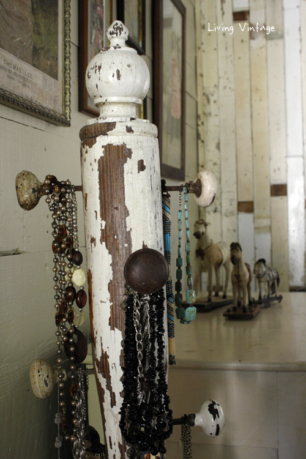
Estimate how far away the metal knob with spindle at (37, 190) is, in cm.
52.7
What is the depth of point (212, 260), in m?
1.611
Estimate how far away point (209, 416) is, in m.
0.617
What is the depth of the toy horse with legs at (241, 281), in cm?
140.7
